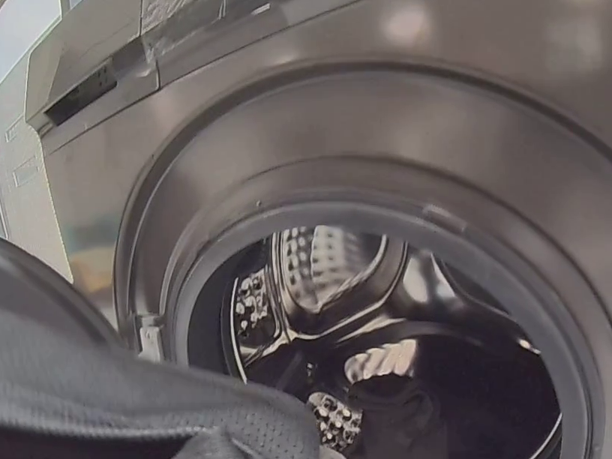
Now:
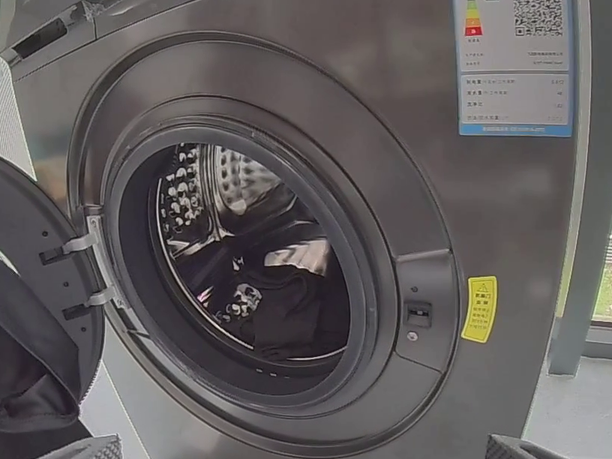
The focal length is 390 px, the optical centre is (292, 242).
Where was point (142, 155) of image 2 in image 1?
[230, 247]
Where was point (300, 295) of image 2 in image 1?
[424, 416]
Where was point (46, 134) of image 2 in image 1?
[83, 222]
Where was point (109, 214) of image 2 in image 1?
[174, 325]
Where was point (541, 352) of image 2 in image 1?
out of view
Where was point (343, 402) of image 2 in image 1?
out of view
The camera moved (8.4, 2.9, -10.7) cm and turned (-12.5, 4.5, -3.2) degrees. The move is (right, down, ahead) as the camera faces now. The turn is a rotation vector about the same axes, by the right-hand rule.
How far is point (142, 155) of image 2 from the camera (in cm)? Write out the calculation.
Match in image 1: (230, 247)
Lens distortion: too large to triangulate
Depth ≈ 36.0 cm
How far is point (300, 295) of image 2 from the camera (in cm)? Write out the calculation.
Match in image 1: (424, 416)
Lens distortion: too large to triangulate
Depth ≈ 50.3 cm
